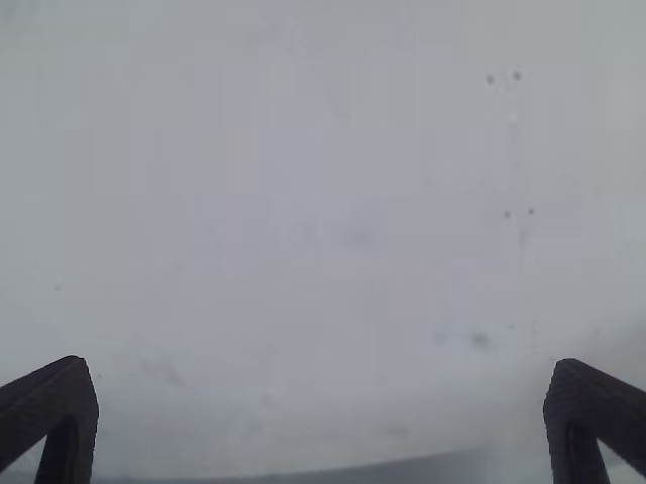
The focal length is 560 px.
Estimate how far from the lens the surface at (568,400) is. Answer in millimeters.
90 millimeters

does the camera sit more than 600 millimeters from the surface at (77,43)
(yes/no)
no

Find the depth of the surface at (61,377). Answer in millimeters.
85 millimeters

